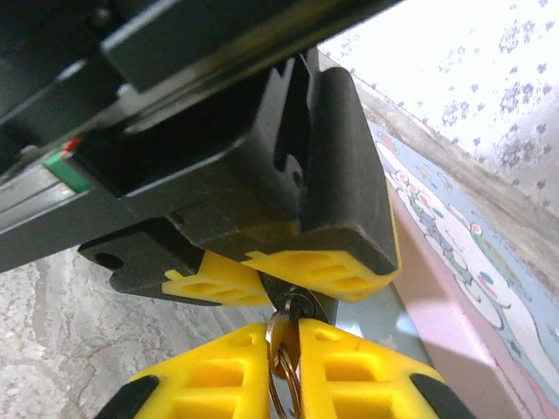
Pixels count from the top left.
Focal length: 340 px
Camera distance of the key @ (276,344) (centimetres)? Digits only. 8.2
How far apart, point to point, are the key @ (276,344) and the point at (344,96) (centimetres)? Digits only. 6.2
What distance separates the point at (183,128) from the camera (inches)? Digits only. 2.1
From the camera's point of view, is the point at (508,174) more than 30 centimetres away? yes
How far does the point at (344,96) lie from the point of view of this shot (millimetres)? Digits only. 81
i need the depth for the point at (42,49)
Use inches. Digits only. 1.6
